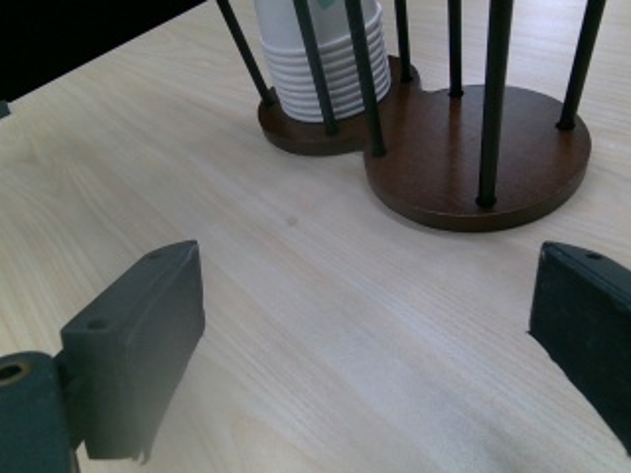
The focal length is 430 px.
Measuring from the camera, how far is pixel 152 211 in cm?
25.6

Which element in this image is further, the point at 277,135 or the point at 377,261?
the point at 277,135

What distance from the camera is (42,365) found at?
0.06 metres

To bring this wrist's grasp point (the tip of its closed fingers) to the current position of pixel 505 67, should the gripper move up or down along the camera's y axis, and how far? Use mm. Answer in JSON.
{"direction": "up", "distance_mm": 60}

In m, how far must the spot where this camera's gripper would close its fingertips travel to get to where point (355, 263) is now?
0.08

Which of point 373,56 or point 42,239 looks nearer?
point 373,56

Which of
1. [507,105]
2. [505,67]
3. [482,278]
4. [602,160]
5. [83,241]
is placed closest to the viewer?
[505,67]

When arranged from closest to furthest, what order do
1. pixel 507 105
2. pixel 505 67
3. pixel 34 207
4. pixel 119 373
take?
pixel 119 373, pixel 505 67, pixel 507 105, pixel 34 207

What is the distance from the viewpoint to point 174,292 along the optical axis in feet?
0.27

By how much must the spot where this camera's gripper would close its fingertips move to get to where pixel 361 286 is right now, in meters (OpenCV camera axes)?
(0.008, 0.015, 0.070)

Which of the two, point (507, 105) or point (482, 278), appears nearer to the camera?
point (482, 278)

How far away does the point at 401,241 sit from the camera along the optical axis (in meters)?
0.19

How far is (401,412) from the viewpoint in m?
0.14

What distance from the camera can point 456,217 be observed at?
0.18 meters

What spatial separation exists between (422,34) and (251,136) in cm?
16.2

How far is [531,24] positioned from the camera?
0.986 ft

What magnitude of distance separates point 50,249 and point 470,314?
0.772 ft

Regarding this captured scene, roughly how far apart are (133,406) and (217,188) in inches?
7.81

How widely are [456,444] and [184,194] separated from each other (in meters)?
0.20

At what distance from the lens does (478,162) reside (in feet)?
0.65

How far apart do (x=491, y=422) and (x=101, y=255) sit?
20.9 cm

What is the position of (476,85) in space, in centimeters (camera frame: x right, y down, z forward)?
(9.3, -8.7, 24.4)

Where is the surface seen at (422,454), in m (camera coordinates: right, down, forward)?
(0.033, 0.068, 0.132)

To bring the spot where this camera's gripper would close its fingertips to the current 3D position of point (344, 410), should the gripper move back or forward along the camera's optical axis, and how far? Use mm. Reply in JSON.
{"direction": "forward", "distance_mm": 35}

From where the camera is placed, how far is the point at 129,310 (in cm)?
7.0

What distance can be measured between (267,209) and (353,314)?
85 millimetres

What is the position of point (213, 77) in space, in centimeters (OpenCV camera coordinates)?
(-8.7, -13.6, 37.0)
